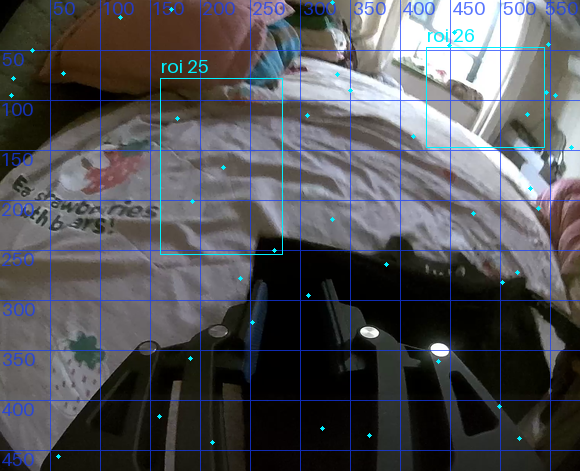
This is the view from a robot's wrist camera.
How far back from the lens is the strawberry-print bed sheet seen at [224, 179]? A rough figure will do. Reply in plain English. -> The strawberry-print bed sheet seen at [224, 179] sits 25 cm from the camera.
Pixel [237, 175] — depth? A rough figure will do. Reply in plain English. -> Pixel [237, 175] lies at roughly 25 cm from the camera.
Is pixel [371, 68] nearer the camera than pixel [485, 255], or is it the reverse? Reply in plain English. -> Checking pixel [371, 68] against pixel [485, 255], the one with less depth is pixel [485, 255].
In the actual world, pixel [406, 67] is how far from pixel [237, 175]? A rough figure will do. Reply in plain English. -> In the real scene, pixel [406, 67] and pixel [237, 175] are separated by 268 cm, point to point.
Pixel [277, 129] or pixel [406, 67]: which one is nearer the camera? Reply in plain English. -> Comparing pixel [277, 129] with pixel [406, 67], the nearer to the camera is pixel [277, 129].
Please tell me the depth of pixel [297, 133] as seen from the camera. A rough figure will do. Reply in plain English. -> Pixel [297, 133] is at a depth of 35 cm.
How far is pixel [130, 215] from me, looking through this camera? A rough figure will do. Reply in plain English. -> The distance between the camera and pixel [130, 215] comes out to 19 cm.
